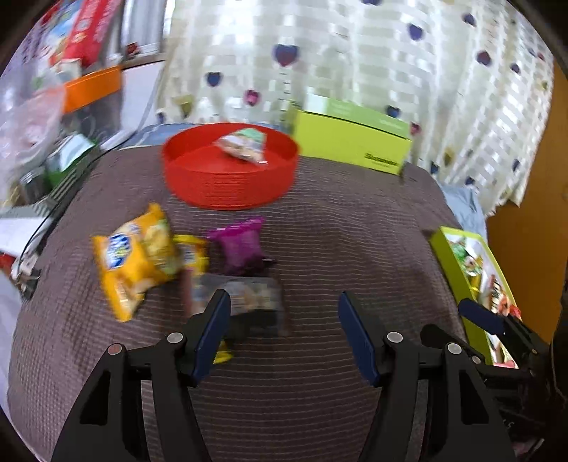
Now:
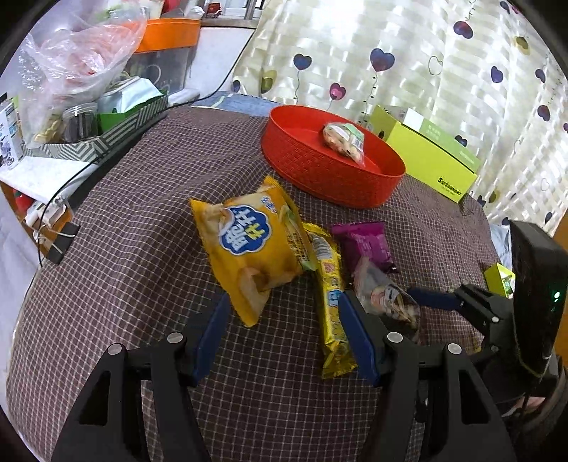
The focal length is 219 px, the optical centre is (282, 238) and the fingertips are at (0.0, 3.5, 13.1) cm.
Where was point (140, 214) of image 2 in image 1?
[72, 253]
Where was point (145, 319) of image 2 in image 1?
[77, 327]
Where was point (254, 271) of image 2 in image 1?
[121, 281]
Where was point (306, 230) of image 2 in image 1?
[175, 242]
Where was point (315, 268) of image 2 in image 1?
[176, 272]
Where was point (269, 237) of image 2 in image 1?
[131, 254]
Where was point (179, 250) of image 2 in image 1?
[94, 274]
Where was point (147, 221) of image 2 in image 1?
[76, 258]
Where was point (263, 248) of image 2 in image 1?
[127, 263]
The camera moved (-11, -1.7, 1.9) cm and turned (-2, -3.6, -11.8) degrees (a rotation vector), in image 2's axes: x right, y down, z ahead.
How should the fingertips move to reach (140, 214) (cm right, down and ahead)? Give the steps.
Match in image 1: (72, 253)
Lens distortion: too large to triangulate
Estimated depth ≈ 16.8 cm
Right of the camera ≈ -12.9 cm
Down from the camera ≈ -2.1 cm
From the fingertips = (right, down, depth) - fingertips = (-12.9, -2.1, 16.8) - (0.0, 3.5, 13.1) = (-12.9, -5.6, 3.7) cm
If I closed now, would that point be between the fingertips? no
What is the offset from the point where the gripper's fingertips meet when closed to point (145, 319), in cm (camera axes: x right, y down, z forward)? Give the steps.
Match in image 1: (77, 327)
Lens distortion: too large to triangulate
Estimated depth ≈ 12.1 cm
Right of the camera ≈ -9.4 cm
Down from the camera ≈ 5.6 cm
From the fingertips = (right, down, depth) - fingertips = (-9.4, 5.6, 12.1) - (0.0, 3.5, 13.1) = (-9.4, 2.1, -1.0) cm
If I closed now, would that point be between the fingertips? no
